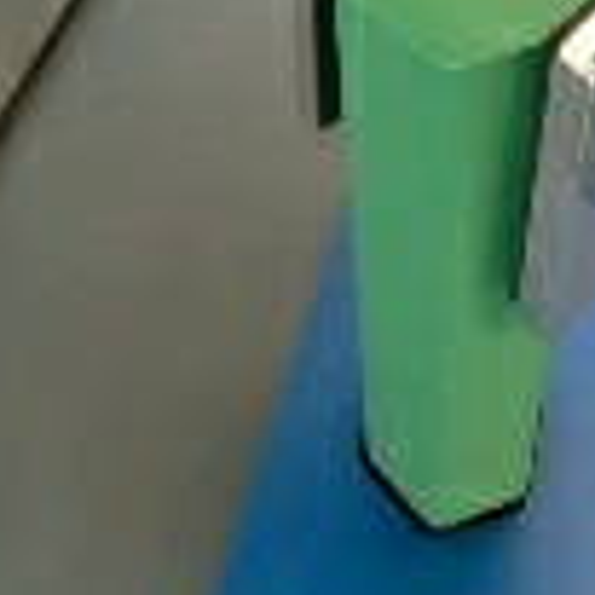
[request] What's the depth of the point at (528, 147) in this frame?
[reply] It's 128 millimeters away.
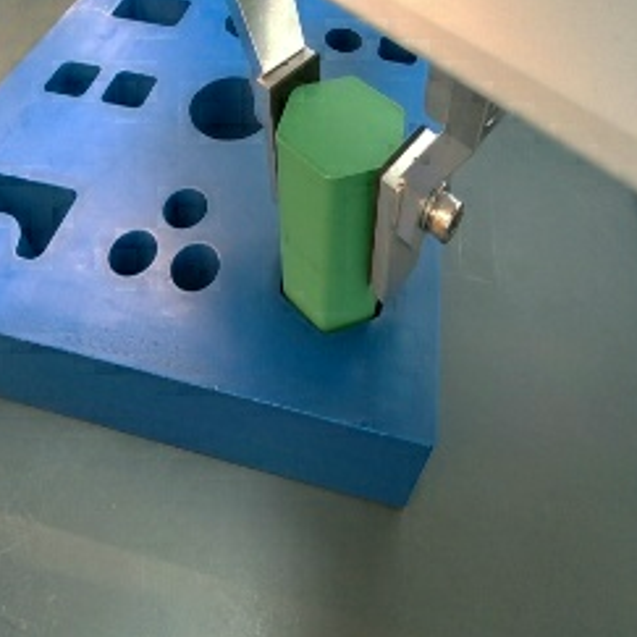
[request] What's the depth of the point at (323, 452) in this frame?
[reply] It's 147 millimeters away.
